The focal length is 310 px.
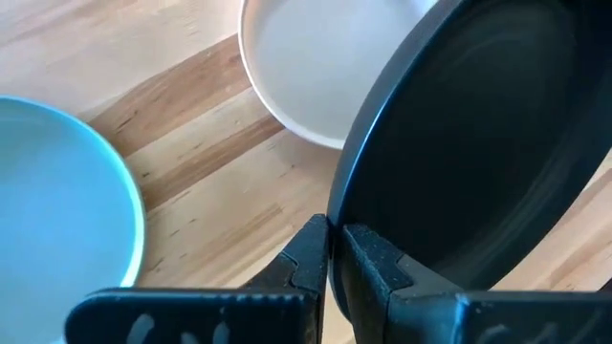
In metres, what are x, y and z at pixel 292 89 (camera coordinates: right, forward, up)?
(-0.014, 0.264, 0.073)

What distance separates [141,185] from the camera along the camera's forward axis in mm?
235

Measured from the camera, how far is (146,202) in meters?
0.23

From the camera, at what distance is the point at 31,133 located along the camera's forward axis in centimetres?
21.5

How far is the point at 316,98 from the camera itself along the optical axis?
26.9 cm

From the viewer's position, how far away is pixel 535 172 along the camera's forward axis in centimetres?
18.1

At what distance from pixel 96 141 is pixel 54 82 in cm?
5.9

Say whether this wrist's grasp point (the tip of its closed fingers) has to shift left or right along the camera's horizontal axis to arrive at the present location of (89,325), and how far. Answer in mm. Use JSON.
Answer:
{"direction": "left", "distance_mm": 35}

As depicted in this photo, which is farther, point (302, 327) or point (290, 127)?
point (290, 127)

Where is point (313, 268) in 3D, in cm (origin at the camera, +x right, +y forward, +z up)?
(0.1, 6.7, -2.0)

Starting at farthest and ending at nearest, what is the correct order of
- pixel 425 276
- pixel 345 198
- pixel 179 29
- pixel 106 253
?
pixel 179 29 → pixel 106 253 → pixel 345 198 → pixel 425 276

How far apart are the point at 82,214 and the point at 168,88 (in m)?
0.11

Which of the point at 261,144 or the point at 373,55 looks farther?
the point at 373,55

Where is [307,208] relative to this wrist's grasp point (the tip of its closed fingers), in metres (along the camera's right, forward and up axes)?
(-0.011, 0.153, -0.010)

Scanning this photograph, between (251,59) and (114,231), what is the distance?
0.552 ft

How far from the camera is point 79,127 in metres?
0.21

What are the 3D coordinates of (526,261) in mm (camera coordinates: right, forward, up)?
(221, 310, -88)

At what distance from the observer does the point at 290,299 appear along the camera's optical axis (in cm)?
3.5

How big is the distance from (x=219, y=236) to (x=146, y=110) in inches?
4.47

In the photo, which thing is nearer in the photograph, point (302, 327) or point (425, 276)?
point (302, 327)

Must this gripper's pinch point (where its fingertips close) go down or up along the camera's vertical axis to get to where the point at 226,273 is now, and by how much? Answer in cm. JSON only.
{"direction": "down", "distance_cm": 5.9}

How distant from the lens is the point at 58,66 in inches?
8.94

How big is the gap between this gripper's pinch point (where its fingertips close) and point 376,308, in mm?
45

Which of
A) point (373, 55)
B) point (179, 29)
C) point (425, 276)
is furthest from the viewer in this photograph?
point (373, 55)

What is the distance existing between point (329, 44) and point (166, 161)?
0.17 m

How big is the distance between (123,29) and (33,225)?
0.16 meters

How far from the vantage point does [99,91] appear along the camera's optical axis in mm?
232
